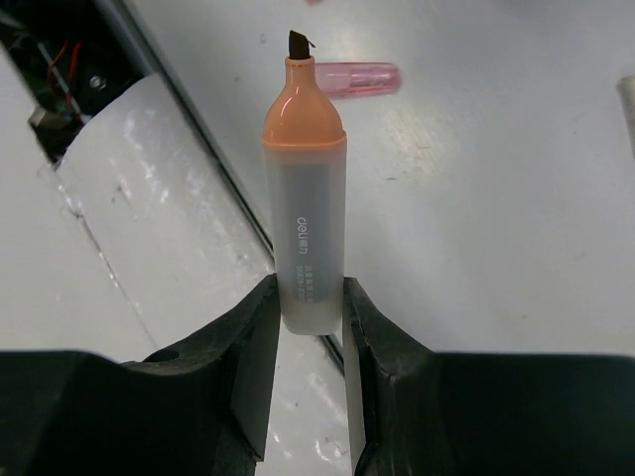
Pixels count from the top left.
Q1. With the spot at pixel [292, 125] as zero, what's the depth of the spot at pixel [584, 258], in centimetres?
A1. 18.1

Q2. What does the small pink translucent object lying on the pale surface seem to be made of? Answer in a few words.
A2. Translucent plastic

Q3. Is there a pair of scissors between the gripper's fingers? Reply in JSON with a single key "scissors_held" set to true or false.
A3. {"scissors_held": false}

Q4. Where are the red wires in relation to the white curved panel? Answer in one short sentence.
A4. The red wires are in the dark opening next to the end of the white curved panel.

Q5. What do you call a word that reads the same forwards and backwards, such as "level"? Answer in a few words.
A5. A palindrome

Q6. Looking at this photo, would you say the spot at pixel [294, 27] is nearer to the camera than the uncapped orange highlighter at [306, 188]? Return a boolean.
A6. False

